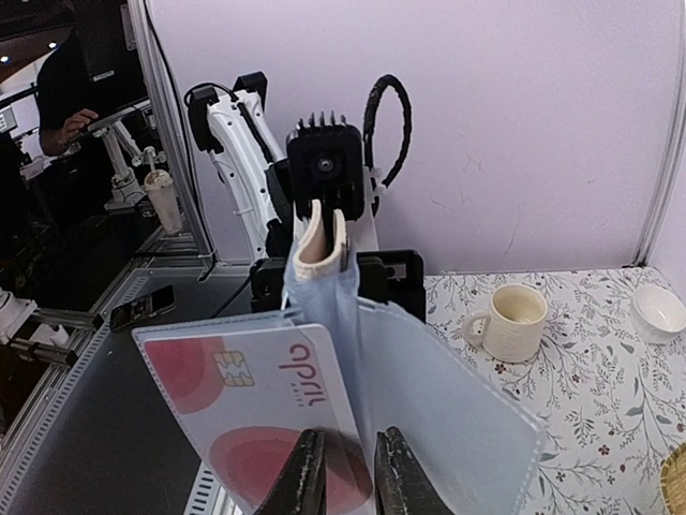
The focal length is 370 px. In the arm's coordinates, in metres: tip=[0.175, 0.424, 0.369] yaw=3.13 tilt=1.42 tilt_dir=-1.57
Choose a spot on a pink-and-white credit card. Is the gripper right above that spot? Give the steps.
Pink-and-white credit card: at (252, 402)
Going straight down, the gripper lands at: (349, 442)
Gap right in the picture ≈ -0.025 m
Gap up in the picture ≈ 0.006 m
Picture right, in the arm's axes = (cos(yaw), sin(yaw)) = (cos(3.13), sin(3.13)) = (-1.000, 0.012)
Picture up, in the arm's axes = (-sin(yaw), cos(yaw)) = (-0.012, -1.000)
Move = gap right × picture right + gap up × picture up = -0.025 × (-1.000, 0.012) + 0.006 × (-0.012, -1.000) = (0.025, -0.006) m
Goal = tip + move = (0.175, 0.424) + (0.025, -0.006) = (0.200, 0.418) m
Length of the move = √(0.025² + (-0.006)²) = 0.026 m
Lined up (within 0.02 m)? 0.026 ≥ 0.02, so no
